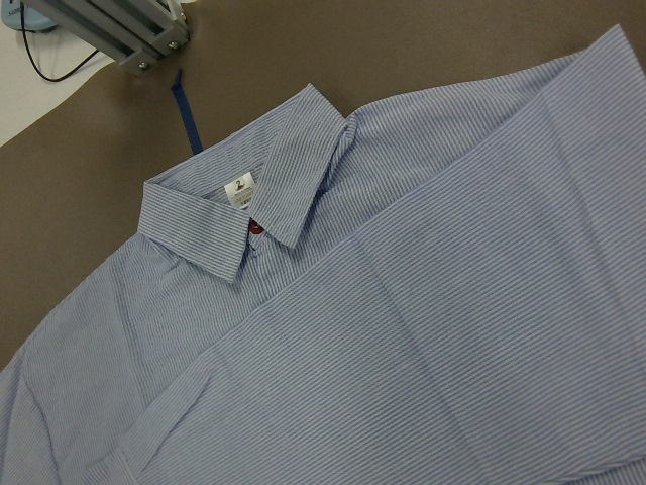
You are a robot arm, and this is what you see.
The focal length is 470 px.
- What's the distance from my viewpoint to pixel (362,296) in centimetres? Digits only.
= 31.8
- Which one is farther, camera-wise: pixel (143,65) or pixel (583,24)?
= pixel (143,65)
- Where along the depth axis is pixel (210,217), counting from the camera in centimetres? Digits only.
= 37.0
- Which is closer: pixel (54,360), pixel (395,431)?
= pixel (395,431)
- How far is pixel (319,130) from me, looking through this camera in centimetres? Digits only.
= 33.5
